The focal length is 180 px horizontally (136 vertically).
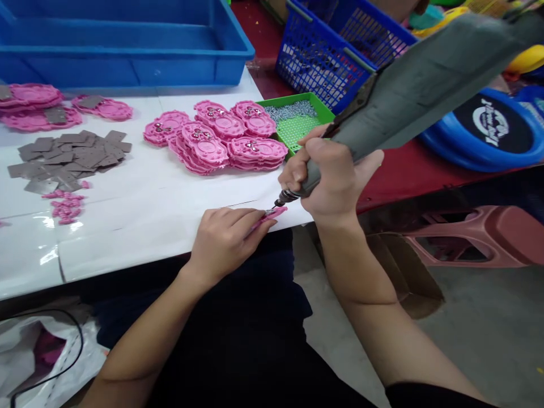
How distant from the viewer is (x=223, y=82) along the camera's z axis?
35.9cm

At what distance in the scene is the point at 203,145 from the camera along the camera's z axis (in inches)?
10.52

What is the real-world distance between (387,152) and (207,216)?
0.449 metres

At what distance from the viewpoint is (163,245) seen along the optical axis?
0.232 metres

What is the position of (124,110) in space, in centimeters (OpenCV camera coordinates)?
(-25.6, -21.7, 27.4)

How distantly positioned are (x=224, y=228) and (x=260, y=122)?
0.253 metres

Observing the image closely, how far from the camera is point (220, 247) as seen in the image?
0.201m

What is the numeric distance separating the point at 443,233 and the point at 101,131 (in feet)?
4.364

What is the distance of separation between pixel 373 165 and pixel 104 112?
0.413 metres

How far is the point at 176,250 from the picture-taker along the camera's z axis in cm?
23.6

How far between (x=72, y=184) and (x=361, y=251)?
1.346 feet

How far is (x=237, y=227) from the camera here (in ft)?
0.682

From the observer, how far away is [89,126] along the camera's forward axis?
9.97 inches

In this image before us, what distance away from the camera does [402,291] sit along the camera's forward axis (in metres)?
1.152

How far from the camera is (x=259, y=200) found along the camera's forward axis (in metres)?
0.295

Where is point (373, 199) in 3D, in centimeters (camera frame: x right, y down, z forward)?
(19.2, -1.0, 38.9)

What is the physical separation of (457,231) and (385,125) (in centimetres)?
114.6

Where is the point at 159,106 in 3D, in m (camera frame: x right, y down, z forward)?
(-0.211, -0.244, 0.308)
